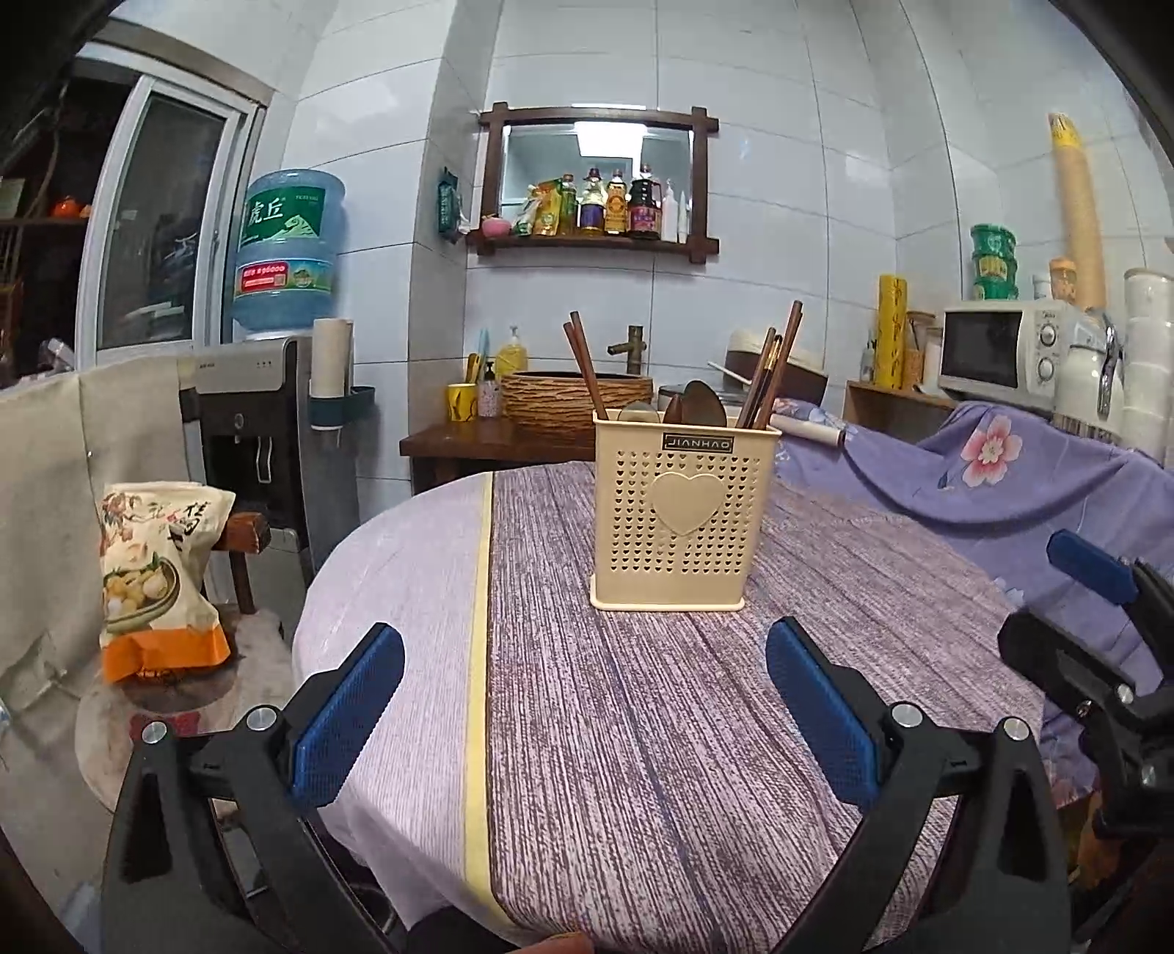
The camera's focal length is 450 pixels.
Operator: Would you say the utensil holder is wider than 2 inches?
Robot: yes
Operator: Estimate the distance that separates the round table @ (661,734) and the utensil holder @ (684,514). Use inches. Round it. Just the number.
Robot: 6
